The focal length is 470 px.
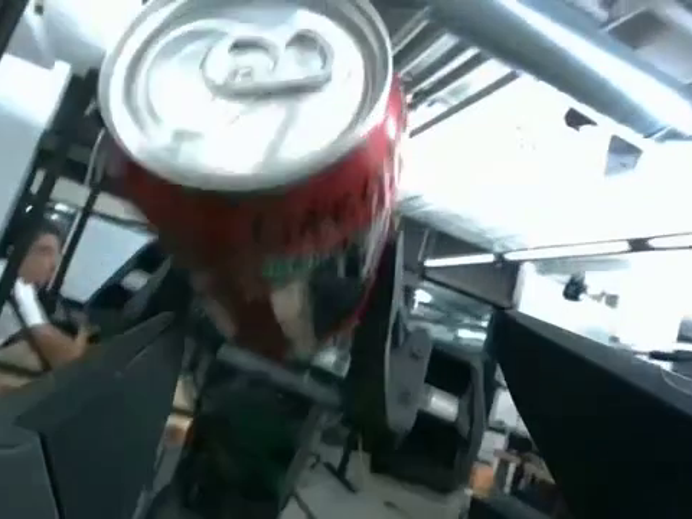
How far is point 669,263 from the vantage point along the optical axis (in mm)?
3617

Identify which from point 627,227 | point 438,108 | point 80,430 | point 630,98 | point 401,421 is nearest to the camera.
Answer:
point 80,430

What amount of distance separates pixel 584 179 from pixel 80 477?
3373 mm

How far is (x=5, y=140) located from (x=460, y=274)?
3.229 m

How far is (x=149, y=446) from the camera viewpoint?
0.280 ft

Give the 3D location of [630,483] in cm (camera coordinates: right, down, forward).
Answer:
(4.3, 3.4, 7.3)

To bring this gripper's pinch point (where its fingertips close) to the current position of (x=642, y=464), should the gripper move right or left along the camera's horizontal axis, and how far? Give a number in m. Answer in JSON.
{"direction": "right", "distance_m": 0.042}

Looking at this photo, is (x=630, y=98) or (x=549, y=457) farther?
(x=630, y=98)

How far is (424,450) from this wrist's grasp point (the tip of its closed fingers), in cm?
11.8

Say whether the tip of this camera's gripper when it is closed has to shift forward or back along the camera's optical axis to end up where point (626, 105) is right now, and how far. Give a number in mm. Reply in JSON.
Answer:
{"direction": "forward", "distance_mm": 2039}

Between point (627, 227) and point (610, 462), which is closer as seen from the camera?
point (610, 462)

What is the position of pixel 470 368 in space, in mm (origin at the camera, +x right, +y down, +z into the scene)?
(59, 52, 231)

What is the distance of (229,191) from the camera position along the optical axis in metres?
0.080

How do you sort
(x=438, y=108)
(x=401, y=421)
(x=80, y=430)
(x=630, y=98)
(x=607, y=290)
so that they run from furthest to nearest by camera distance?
(x=607, y=290) > (x=438, y=108) > (x=630, y=98) > (x=401, y=421) > (x=80, y=430)

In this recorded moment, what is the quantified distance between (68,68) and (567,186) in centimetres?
328.5

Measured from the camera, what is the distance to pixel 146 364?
0.272 feet

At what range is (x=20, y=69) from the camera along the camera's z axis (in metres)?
2.609

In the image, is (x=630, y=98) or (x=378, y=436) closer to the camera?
(x=378, y=436)

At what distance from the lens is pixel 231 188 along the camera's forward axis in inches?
3.15

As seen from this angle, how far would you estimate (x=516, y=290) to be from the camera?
12.269ft

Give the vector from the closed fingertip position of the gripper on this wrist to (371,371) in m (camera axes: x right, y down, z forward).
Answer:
(0.008, 0.024, 0.068)

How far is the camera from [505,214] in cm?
359.3

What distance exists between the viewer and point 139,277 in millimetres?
216

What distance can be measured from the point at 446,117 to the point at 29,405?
309.3cm

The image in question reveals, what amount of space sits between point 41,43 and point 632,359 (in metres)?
3.417

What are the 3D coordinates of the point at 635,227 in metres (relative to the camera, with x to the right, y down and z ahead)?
(1.901, -0.216, 3.234)

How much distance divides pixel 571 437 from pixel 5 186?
9.942 feet
